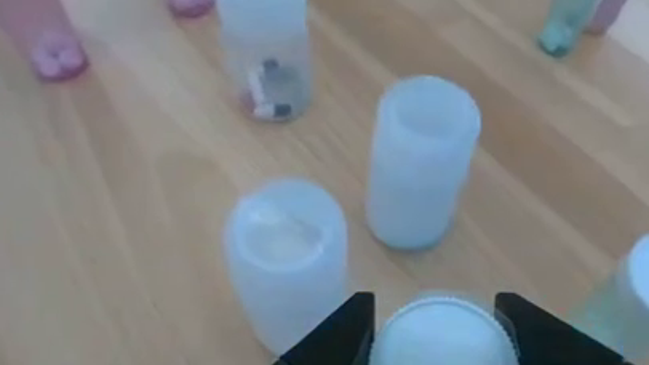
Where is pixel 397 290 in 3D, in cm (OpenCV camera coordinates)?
(2.7, 4.0, 18.8)

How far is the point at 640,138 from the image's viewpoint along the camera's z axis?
27.6cm

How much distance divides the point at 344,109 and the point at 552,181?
118mm

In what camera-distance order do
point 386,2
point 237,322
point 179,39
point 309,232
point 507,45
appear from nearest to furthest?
1. point 309,232
2. point 237,322
3. point 179,39
4. point 507,45
5. point 386,2

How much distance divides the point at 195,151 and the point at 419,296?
11.2 cm

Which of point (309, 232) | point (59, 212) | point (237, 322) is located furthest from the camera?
point (59, 212)

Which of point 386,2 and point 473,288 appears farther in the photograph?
point 386,2

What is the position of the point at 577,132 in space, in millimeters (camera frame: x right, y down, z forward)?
(143, -29, 282)

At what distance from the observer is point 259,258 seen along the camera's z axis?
0.133 meters

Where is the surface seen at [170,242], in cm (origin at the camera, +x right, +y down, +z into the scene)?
(-5.8, 2.3, 20.5)

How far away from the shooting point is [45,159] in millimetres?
230

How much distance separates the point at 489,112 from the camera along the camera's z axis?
0.291 meters

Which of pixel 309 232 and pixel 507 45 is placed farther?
pixel 507 45

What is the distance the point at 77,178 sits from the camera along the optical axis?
224mm

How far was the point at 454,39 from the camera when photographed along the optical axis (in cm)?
32.7

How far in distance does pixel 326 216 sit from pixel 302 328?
4.2cm

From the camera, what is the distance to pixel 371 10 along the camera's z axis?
34.3 cm

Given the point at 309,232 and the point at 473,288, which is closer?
the point at 309,232

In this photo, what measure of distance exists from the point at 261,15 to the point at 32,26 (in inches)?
3.95

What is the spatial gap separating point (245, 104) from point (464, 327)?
17.1 cm

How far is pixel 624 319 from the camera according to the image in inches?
5.18

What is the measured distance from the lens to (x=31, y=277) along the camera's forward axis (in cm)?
20.0
